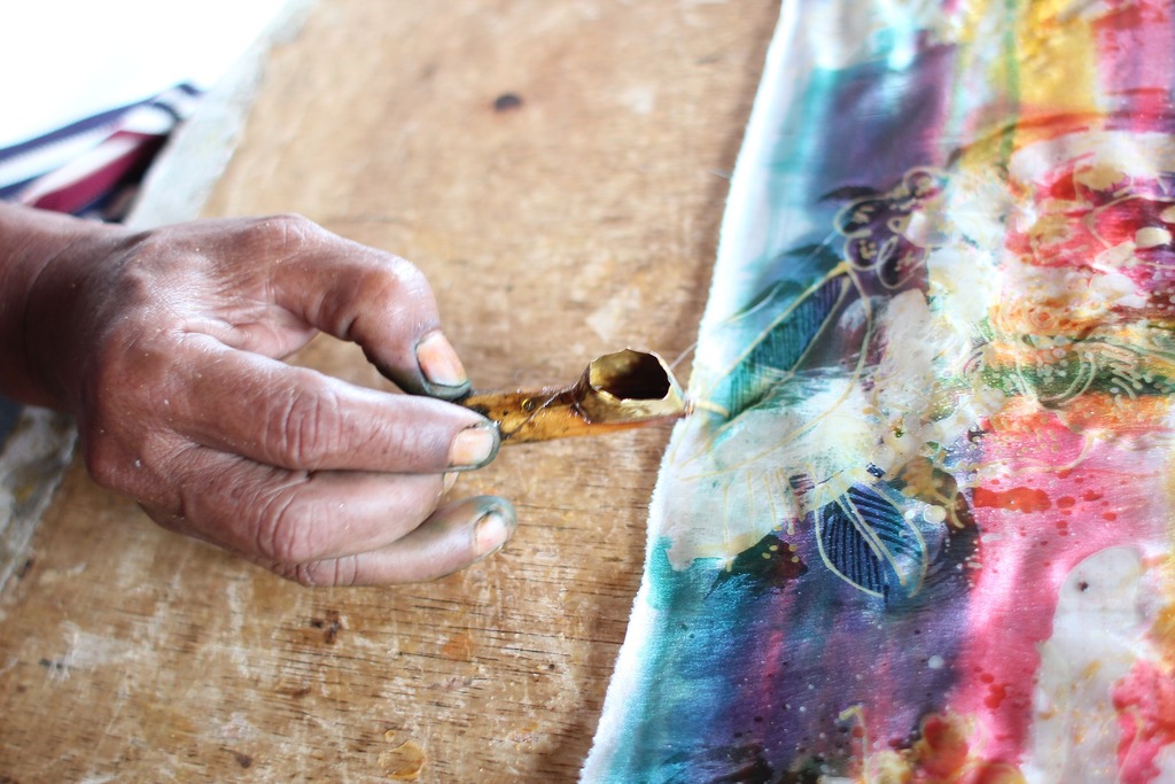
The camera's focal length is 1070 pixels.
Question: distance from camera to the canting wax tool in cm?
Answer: 29.5 centimetres

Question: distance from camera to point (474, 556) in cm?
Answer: 31.7 centimetres

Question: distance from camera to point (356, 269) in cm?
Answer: 31.4 centimetres

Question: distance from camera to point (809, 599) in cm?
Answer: 29.3 centimetres

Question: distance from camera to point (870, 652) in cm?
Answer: 28.1 centimetres

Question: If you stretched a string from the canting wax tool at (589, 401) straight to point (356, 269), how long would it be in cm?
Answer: 8.1 centimetres

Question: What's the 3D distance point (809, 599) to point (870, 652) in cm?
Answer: 2.1 centimetres

